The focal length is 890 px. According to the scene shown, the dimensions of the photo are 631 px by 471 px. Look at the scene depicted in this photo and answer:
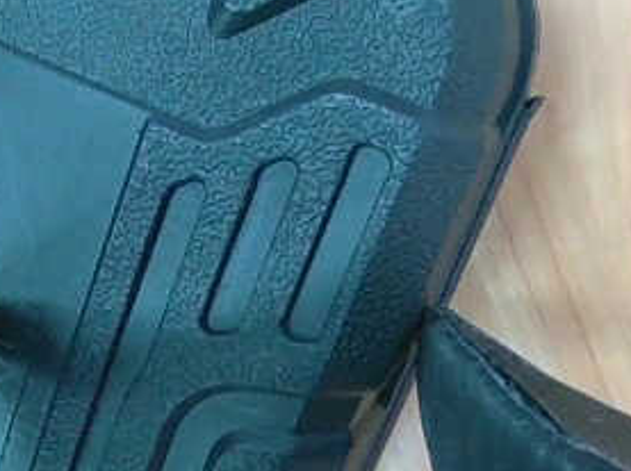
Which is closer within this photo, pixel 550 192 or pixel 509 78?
pixel 509 78

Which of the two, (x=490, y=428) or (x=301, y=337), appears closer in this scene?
(x=490, y=428)

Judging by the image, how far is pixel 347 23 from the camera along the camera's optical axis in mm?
120

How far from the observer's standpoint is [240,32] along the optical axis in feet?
0.401

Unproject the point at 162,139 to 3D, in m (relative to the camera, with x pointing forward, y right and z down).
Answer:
(0.128, -0.022, -0.014)

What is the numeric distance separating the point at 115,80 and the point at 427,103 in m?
0.045

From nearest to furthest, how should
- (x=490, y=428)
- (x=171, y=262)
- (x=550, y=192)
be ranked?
(x=490, y=428)
(x=171, y=262)
(x=550, y=192)

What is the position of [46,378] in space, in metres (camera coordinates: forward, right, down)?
(0.142, -0.044, 0.024)

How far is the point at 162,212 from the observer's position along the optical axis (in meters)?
0.131

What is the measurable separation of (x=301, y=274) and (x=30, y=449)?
57mm

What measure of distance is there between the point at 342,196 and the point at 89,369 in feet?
0.164

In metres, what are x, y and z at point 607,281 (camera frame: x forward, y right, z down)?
(0.188, 0.059, 0.009)

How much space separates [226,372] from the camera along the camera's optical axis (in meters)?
0.136

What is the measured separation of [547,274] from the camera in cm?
19.0

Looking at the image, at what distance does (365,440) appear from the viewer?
0.154 m

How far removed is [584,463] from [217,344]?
63 mm

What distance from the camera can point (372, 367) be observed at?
0.454ft

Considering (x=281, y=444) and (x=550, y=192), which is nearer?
(x=281, y=444)

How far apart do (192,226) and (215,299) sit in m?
0.012

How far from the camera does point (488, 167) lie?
13.2 cm

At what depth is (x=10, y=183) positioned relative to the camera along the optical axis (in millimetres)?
135

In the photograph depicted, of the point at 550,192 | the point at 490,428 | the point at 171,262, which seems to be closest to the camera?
the point at 490,428

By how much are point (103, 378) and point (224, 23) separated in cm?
5.9
